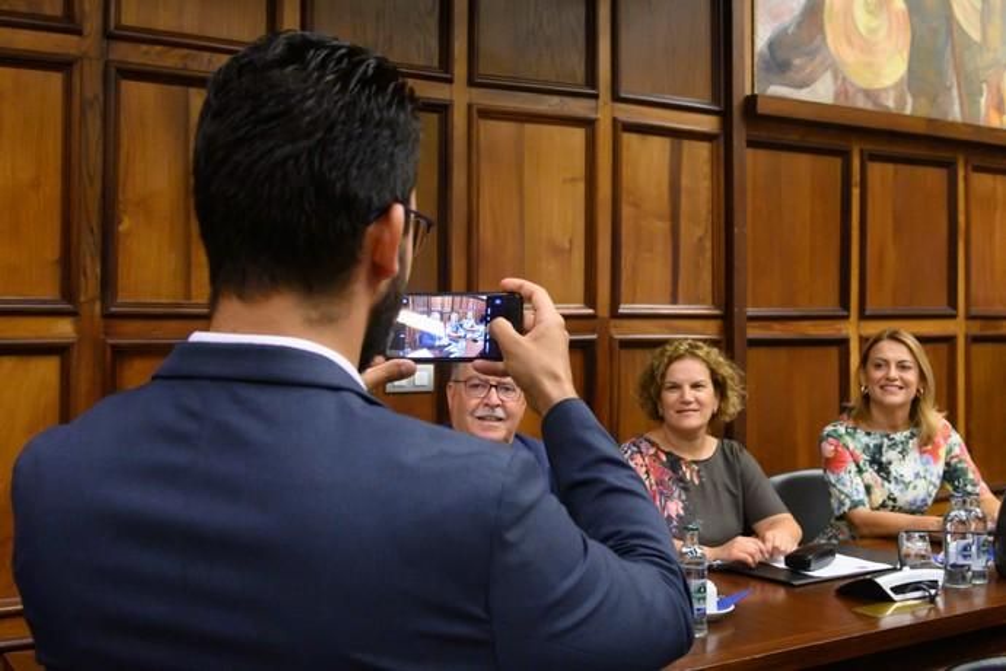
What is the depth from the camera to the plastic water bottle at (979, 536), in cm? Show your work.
Edges: (976, 498), (980, 584)
Physical size across the line of sight ~ 22.2 cm
Apparent size = sqrt((980 - 976)**2 + (584 - 498)**2) = 86 px
Focal length ~ 1100 px
Depth = focal length * physical size / apparent size = 1100 * 22.2 / 86 = 284.0 cm
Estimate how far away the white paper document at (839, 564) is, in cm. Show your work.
Edges: (770, 562), (894, 567)
Physical size across the line of sight ~ 32.6 cm
Apparent size = sqrt((894 - 770)**2 + (567 - 562)**2) = 124 px
Depth = focal length * physical size / apparent size = 1100 * 32.6 / 124 = 289.2 cm
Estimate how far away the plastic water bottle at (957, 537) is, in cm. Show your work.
Edges: (958, 497), (957, 587)
Physical size across the line of sight ~ 22.6 cm
Apparent size = sqrt((958 - 957)**2 + (587 - 497)**2) = 90 px
Depth = focal length * physical size / apparent size = 1100 * 22.6 / 90 = 276.2 cm
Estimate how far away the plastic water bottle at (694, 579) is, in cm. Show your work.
Edges: (687, 524), (707, 633)
Physical size across the line of sight ~ 23.5 cm
Apparent size = sqrt((707 - 687)**2 + (633 - 524)**2) = 111 px
Depth = focal length * physical size / apparent size = 1100 * 23.5 / 111 = 232.9 cm
